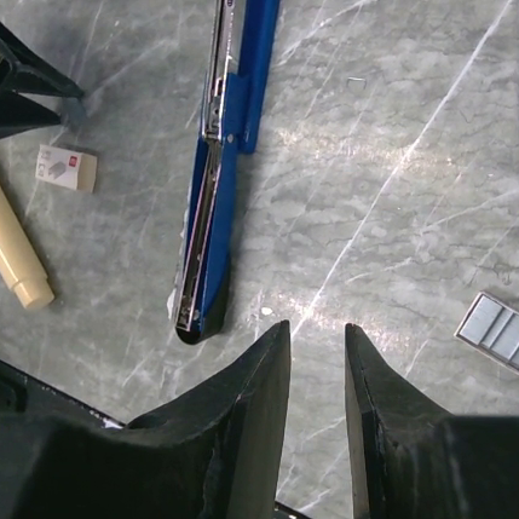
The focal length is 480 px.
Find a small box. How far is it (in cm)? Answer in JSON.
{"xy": [65, 168], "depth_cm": 38.8}
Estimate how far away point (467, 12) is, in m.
0.271
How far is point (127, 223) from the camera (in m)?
0.386
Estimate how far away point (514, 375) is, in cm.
27.2
